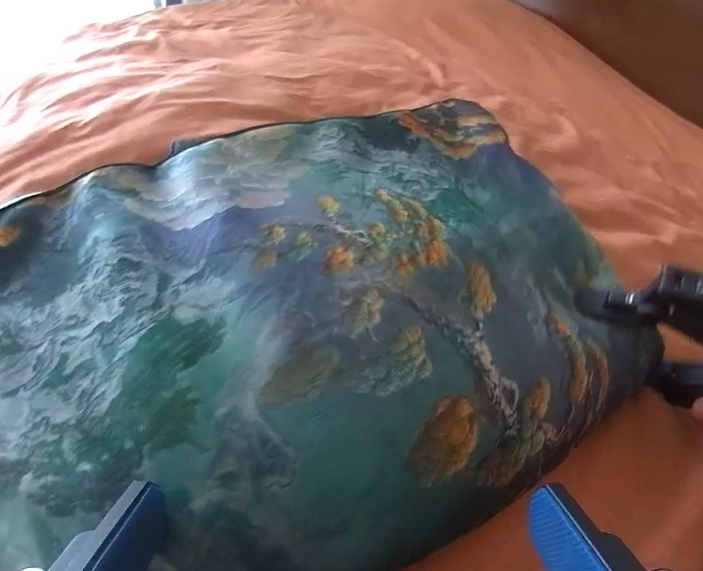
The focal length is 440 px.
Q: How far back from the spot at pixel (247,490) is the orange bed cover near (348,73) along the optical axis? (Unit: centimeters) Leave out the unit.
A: 47.3
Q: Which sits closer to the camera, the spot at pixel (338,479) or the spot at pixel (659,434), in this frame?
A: spot at pixel (338,479)
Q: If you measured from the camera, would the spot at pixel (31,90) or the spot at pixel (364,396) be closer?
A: spot at pixel (364,396)
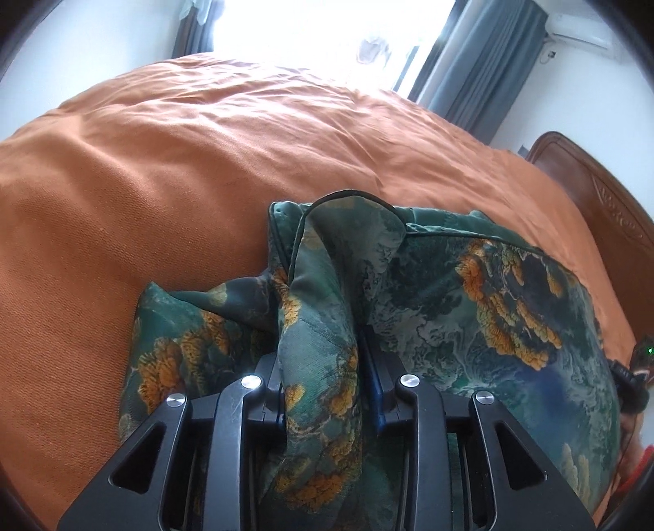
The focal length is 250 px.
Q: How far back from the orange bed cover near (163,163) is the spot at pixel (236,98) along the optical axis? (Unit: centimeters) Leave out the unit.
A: 13.9
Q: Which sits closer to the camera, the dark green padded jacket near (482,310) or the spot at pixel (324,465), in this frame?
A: spot at pixel (324,465)
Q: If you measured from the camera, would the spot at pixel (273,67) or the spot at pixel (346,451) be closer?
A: spot at pixel (346,451)
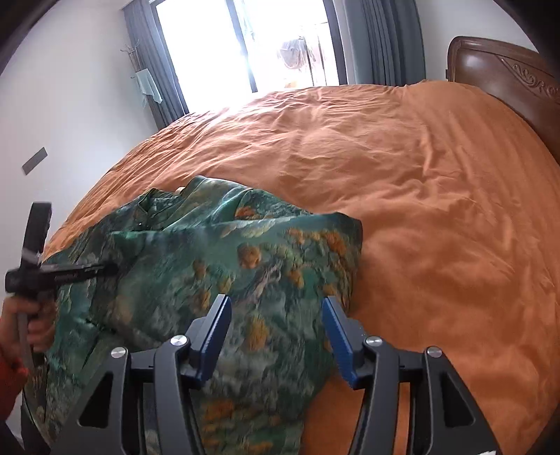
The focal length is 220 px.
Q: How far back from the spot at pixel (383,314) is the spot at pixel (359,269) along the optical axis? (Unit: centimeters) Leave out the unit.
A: 4.0
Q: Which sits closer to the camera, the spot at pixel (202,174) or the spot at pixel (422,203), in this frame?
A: spot at pixel (422,203)
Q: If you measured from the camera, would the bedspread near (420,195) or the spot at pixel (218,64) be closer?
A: bedspread near (420,195)
